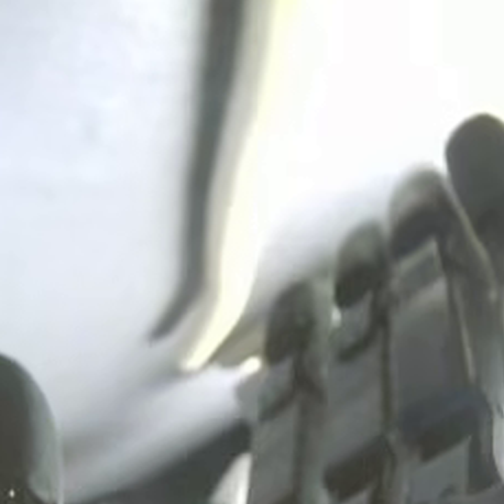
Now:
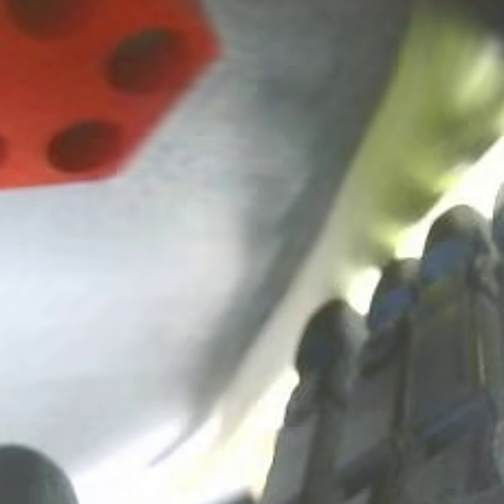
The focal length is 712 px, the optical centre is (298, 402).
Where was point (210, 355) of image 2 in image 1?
[172, 176]
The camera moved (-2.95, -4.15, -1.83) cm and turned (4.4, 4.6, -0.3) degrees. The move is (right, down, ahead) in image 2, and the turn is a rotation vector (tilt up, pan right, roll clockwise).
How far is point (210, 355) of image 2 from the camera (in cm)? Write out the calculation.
In image 1: (172, 176)
Lens distortion: small
With the camera's turn undone = (172, 176) rotated by (-4.4, -4.6, 0.3) degrees = (116, 231)
Disparity in y = 231 - 355 = -124 px
Pixels from centre = 231 - 402 = -171 px
Depth = (focal length · move down - pixels from centre · move ahead) / disparity = (712 · (-4.15) - (-171) · (-1.83)) / (-124) = (-2954.8 - 312.93) / (-124) = -3267.73 / (-124) = 26.4 cm
